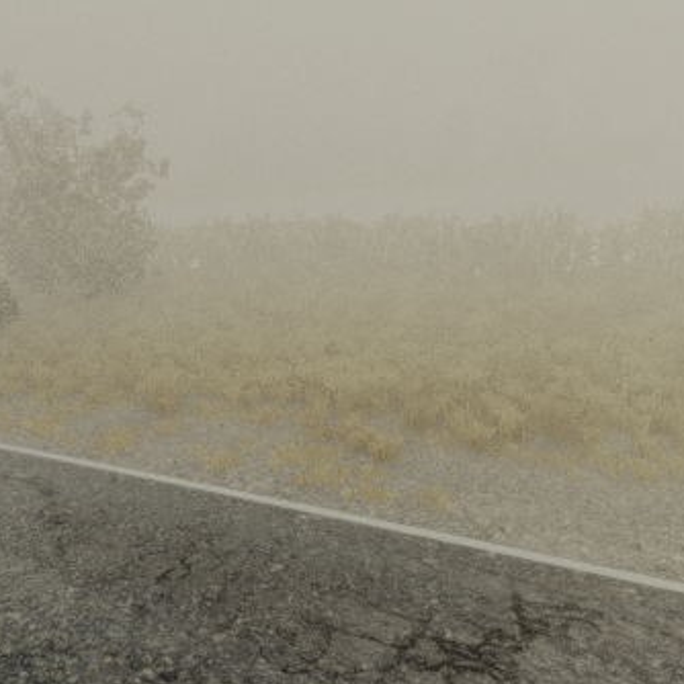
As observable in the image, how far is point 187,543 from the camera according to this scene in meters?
7.20

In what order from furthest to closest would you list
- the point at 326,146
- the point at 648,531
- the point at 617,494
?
1. the point at 326,146
2. the point at 617,494
3. the point at 648,531

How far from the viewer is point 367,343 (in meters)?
13.8

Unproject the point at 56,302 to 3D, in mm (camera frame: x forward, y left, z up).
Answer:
(19594, 8768, 1210)

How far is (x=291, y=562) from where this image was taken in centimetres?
678

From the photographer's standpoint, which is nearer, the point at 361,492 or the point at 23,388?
the point at 361,492

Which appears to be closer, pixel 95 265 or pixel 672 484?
pixel 672 484

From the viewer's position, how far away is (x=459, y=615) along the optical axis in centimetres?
588

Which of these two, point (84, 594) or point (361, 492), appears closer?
point (84, 594)

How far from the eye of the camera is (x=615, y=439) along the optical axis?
944 cm

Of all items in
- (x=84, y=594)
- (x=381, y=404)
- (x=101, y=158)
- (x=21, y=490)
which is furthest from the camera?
(x=101, y=158)

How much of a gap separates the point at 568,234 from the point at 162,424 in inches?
508

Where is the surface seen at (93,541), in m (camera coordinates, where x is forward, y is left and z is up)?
(7.33, 2.88, -2.30)

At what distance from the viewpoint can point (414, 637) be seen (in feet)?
18.4

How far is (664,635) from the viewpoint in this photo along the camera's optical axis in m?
5.55

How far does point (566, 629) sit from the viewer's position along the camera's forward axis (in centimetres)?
566

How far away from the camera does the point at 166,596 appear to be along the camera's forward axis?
248 inches

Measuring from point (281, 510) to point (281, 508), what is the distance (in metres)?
0.05

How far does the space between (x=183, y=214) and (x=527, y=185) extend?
26.2 metres
